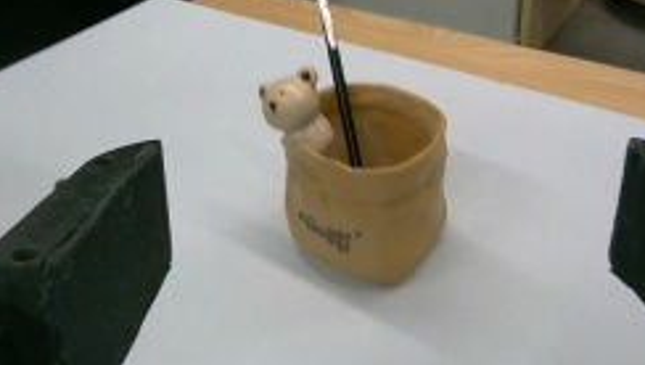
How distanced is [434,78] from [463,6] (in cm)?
122.9

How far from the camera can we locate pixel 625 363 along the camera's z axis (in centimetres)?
24.6

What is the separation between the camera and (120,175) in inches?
3.30

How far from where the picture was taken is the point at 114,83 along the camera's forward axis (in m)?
0.487

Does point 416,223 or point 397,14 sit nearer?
point 416,223

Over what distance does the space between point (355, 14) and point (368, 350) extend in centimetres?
40.8

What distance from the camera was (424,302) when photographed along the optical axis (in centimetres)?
28.2

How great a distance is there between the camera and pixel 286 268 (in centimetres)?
30.9

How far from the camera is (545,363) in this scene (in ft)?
0.821

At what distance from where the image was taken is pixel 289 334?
0.278 metres

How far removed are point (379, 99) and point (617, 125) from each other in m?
0.180

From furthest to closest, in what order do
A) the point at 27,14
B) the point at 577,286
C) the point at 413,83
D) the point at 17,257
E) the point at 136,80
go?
the point at 27,14, the point at 136,80, the point at 413,83, the point at 577,286, the point at 17,257

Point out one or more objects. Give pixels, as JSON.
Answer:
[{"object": "thin black brush", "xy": [339, 83]}]

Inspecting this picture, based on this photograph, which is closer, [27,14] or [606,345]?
[606,345]

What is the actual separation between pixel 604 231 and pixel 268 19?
1.346 feet

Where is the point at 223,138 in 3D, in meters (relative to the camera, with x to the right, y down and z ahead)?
(-0.069, -0.031, 0.406)

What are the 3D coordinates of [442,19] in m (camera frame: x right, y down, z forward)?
(0.348, -0.469, 1.618)

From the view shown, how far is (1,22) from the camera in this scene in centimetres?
109.8
